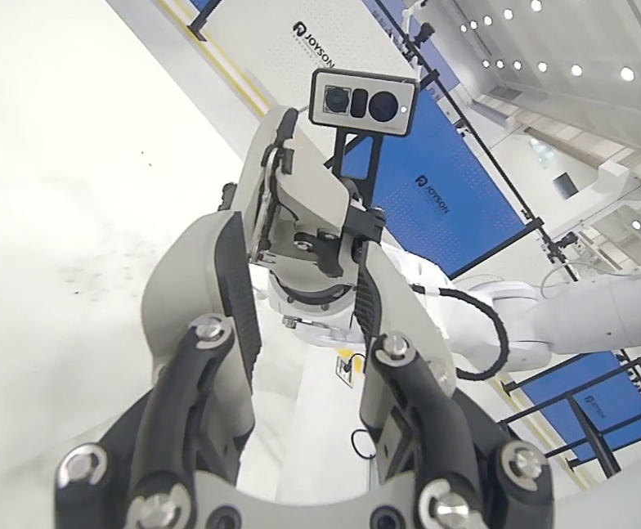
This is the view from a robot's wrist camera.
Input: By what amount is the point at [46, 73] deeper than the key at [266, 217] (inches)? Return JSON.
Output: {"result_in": 9.2}
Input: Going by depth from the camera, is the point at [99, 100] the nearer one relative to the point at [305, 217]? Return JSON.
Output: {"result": false}
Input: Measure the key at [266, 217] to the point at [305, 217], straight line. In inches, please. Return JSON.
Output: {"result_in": 0.6}
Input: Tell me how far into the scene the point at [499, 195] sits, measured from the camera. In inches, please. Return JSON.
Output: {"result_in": 119.0}
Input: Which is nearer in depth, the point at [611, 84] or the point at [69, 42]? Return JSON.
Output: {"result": "point at [69, 42]"}
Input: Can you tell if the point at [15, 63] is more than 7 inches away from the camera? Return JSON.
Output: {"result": true}
